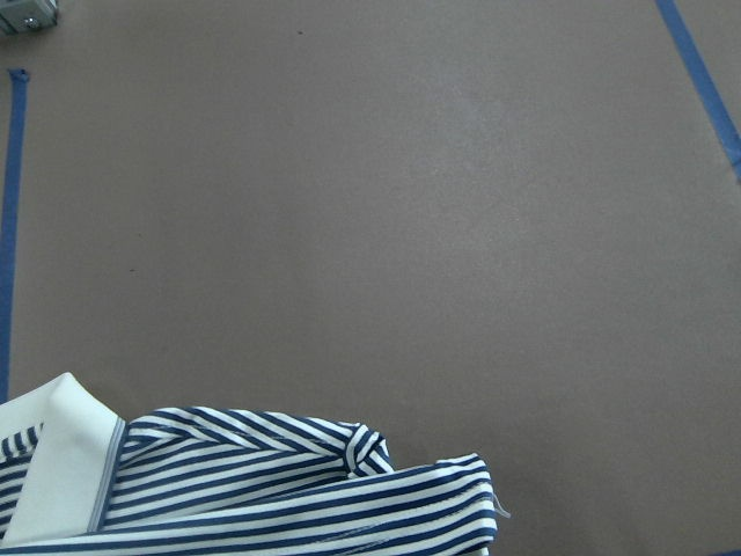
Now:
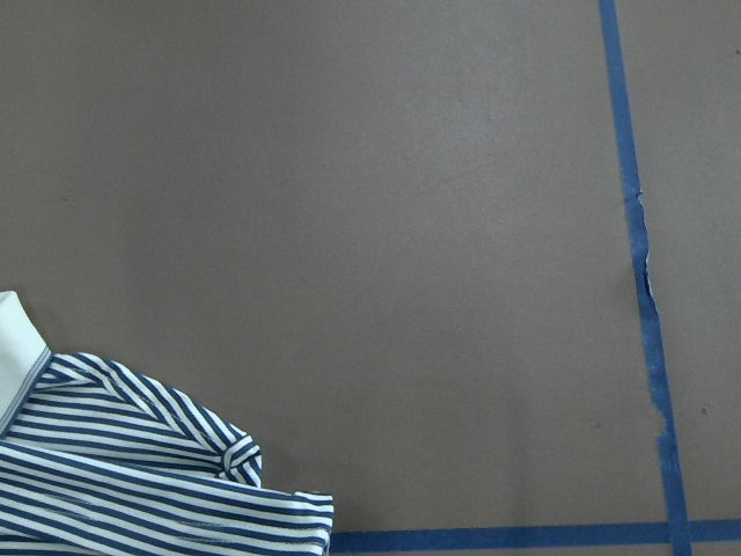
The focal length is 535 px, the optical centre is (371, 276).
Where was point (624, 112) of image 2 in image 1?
[705, 78]
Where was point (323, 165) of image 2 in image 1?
[393, 182]
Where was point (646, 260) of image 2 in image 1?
out of view
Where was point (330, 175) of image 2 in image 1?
[402, 191]
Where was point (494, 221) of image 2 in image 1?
[592, 211]
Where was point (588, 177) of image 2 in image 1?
[684, 149]
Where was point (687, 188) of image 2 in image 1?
out of view
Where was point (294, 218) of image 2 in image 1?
[372, 241]
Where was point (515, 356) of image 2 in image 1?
[651, 353]
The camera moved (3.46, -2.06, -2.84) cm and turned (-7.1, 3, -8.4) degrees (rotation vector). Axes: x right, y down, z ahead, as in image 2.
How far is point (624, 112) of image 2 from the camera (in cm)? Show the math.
Same point in image 1: (705, 78)
Lens distortion: small
Corrected for the turn = (705, 78) rotated by (7.1, -3, 8.4) degrees = (713, 58)
Shift in x = 713 - 624 = 89 px
Pixels from centre = 713 - 371 = 342 px
Depth = (focal length * move right - pixels from centre * move ahead) / shift = (535 * 3.46 - 342 * (-2.84)) / 89 = (1851.1 - (-971.28)) / 89 = 2822.38 / 89 = 31.7 cm
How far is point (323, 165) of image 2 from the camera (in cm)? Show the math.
Same point in image 1: (393, 182)
Lens distortion: small
Corrected for the turn = (393, 182) rotated by (7.1, -3, 8.4) degrees = (384, 115)
Shift in x = 384 - 323 = 61 px
Pixels from centre = 384 - 371 = 13 px
Depth = (focal length * move right - pixels from centre * move ahead) / shift = (535 * 3.46 - 13 * (-2.84)) / 61 = (1851.1 - (-36.92)) / 61 = 1888.02 / 61 = 31.0 cm
